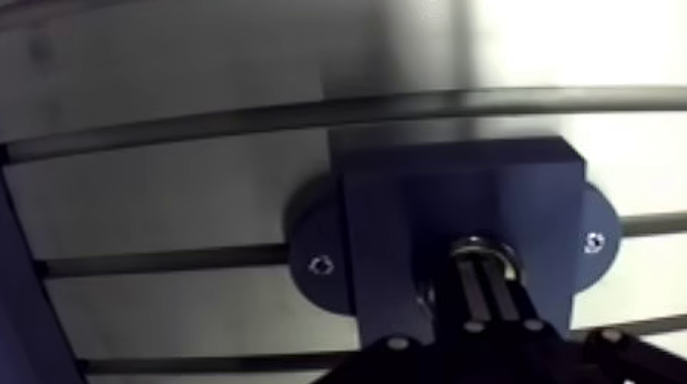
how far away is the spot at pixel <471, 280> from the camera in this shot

Roughly 161 millimeters.

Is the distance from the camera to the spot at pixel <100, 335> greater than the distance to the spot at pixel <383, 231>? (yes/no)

yes

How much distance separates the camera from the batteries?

The camera can't see the batteries from here.

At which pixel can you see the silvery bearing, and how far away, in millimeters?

<512, 260>, 176 millimeters

